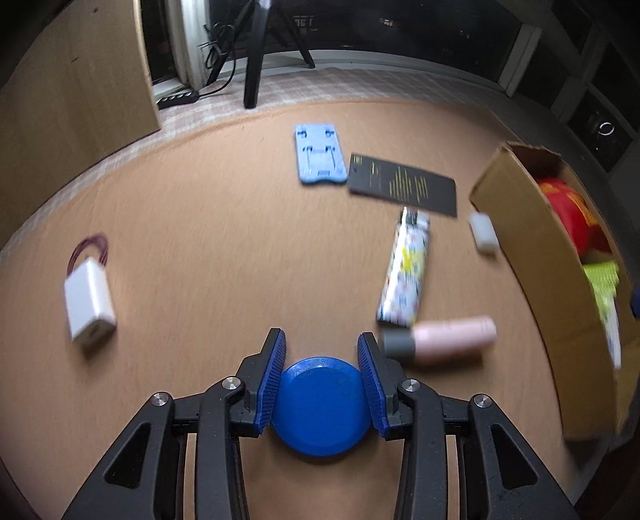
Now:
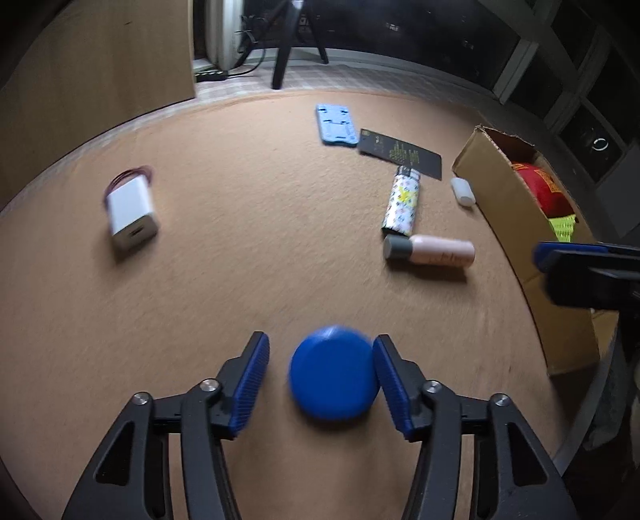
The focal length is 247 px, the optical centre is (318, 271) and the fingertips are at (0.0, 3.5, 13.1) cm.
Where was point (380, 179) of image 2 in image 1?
[376, 233]
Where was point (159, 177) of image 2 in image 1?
[115, 250]
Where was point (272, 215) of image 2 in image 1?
[235, 308]
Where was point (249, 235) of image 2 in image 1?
[208, 339]
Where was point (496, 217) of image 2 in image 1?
[523, 262]
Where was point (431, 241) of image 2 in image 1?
[440, 333]
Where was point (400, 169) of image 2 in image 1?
[403, 213]
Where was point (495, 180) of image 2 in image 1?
[523, 216]
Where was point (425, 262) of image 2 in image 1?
[432, 363]
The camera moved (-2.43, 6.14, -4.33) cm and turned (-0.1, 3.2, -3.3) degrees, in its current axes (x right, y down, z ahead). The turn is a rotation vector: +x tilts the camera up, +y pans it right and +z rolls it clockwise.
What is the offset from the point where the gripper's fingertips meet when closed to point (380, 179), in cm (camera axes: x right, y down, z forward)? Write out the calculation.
In image 1: (376, 233)
Lens distortion: too large to triangulate
Depth by eye: about 21.6 cm
Right of the camera: about 5.7 cm
Down from the camera: about -8.6 cm
Offset = (right, down, depth) - fingertips = (5.7, -8.6, 21.6) - (0.0, 3.5, 13.1) = (5.7, -12.1, 8.5) cm
Between the fingers? no
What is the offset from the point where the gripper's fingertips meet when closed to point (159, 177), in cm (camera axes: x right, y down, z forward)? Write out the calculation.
In image 1: (115, 250)
Lens distortion: too large to triangulate
Depth by eye: about 18.7 cm
Right of the camera: about -15.2 cm
Down from the camera: about -9.0 cm
Offset = (right, down, depth) - fingertips = (-15.2, -9.0, 18.7) - (0.0, 3.5, 13.1) = (-15.2, -12.5, 5.6) cm
Between the fingers? no
